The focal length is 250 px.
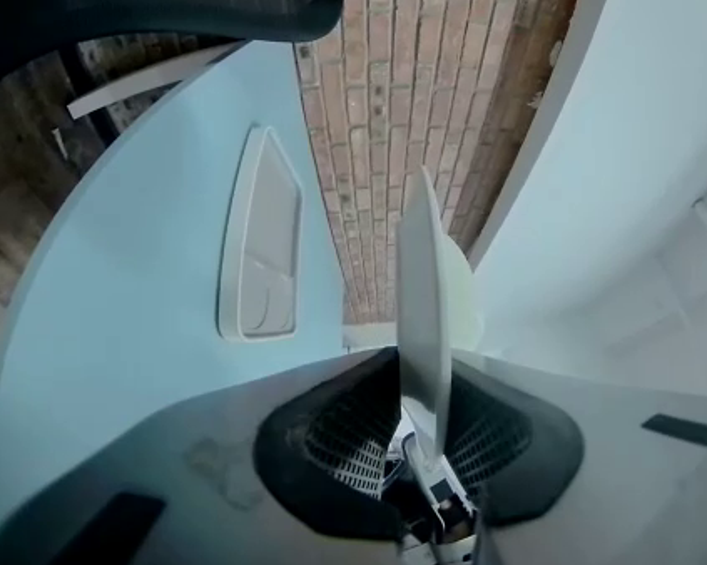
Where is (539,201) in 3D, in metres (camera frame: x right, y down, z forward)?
(0.641, -0.262, 0.693)

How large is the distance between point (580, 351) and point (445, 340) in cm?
287.0

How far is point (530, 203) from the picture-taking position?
70.5 cm

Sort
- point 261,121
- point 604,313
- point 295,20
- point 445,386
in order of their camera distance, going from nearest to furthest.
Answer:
1. point 445,386
2. point 295,20
3. point 261,121
4. point 604,313

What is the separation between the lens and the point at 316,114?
0.606 metres

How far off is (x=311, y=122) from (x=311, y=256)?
392mm

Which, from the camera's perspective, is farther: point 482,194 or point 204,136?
point 482,194

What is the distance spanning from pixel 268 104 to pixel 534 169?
0.729 metres

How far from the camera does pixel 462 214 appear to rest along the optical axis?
97.2cm

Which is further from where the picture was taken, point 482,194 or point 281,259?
point 482,194

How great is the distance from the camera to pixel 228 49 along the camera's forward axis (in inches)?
10.54

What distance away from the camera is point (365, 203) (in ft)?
3.031

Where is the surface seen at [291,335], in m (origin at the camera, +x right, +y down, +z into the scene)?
(-0.116, 0.100, 0.490)

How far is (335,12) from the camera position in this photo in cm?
21.4

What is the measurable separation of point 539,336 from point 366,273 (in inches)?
74.01

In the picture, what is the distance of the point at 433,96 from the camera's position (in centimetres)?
53.2

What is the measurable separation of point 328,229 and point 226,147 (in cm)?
73.8

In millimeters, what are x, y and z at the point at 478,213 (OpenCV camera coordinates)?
(535, -287, 961)

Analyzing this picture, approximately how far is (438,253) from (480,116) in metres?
0.749

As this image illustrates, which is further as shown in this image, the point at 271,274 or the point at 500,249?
the point at 500,249

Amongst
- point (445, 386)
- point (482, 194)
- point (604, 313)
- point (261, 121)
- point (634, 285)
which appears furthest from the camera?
point (604, 313)

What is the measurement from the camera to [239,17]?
18.1 centimetres

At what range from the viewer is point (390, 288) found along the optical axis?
161.1 centimetres
